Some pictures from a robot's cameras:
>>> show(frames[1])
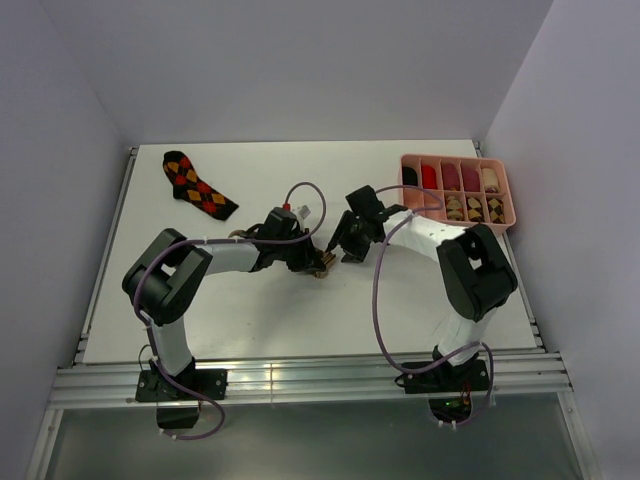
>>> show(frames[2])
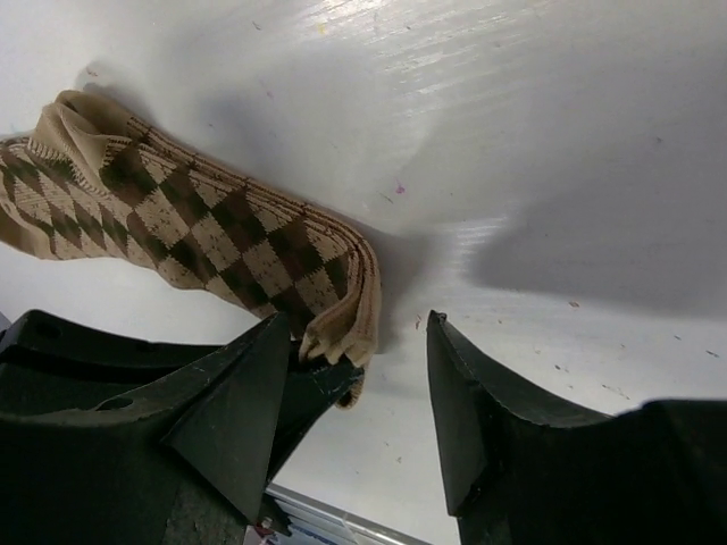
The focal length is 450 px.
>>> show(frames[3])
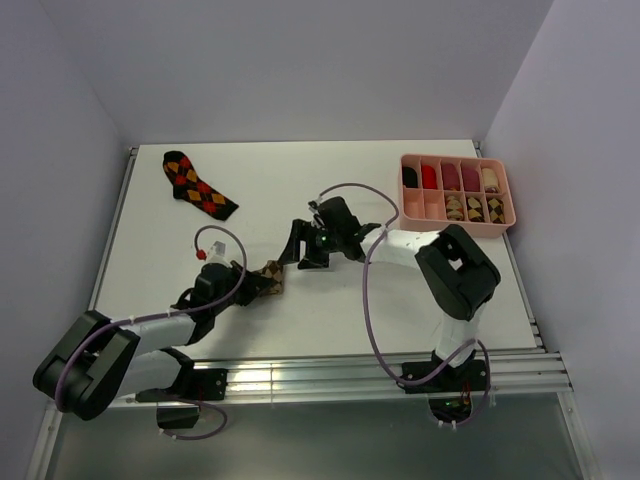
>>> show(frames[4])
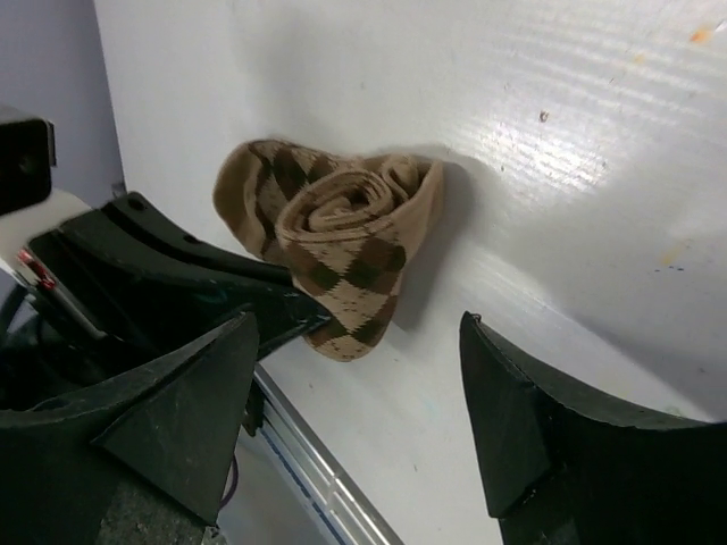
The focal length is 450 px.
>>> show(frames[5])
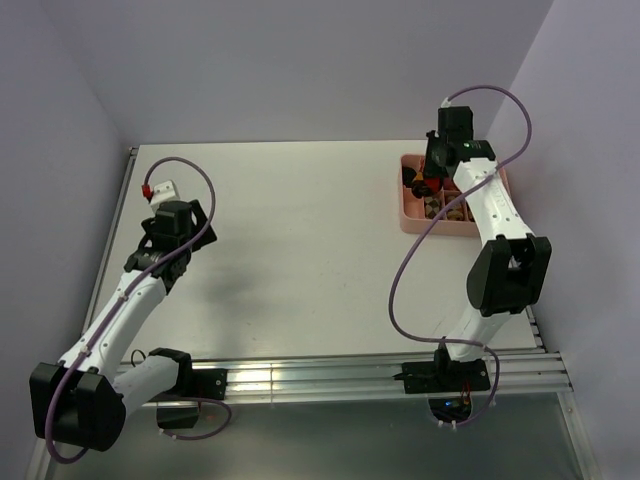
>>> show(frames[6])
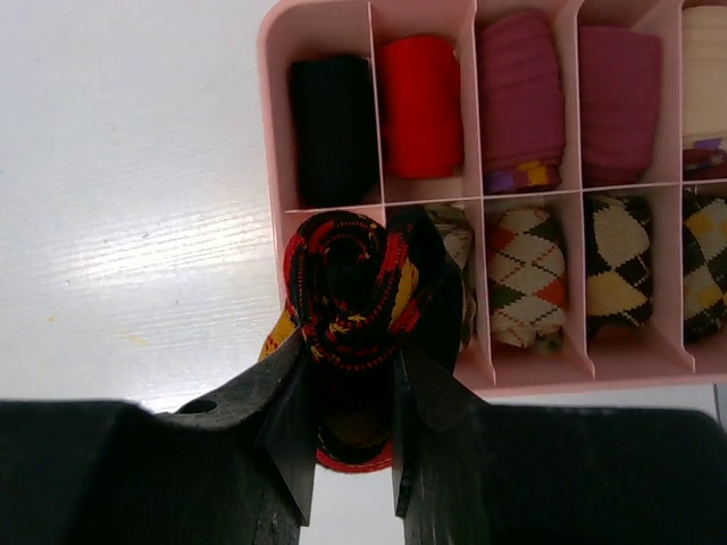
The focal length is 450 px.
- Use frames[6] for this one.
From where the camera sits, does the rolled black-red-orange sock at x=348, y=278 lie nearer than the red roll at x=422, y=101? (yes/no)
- Yes
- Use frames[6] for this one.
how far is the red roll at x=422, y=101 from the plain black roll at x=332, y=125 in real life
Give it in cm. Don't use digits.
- Six centimetres
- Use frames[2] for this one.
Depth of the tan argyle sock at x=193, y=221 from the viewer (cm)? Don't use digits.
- Twenty centimetres
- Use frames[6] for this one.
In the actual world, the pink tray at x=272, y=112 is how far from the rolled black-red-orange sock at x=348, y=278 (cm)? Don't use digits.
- Sixteen centimetres
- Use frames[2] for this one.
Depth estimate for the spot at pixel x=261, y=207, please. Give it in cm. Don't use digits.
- Eighteen centimetres
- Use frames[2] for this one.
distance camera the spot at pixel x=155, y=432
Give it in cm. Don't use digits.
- Six centimetres
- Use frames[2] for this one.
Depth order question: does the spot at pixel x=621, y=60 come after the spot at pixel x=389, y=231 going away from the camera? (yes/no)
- No
